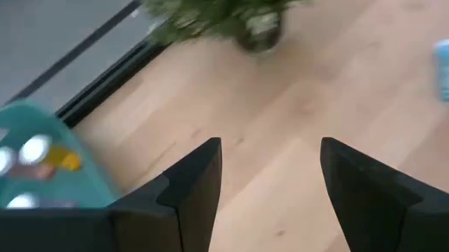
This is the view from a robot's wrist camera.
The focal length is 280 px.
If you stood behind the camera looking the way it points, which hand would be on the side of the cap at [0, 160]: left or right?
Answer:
Left
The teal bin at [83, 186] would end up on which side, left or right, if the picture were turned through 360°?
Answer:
Left
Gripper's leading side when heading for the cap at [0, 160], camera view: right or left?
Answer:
Left
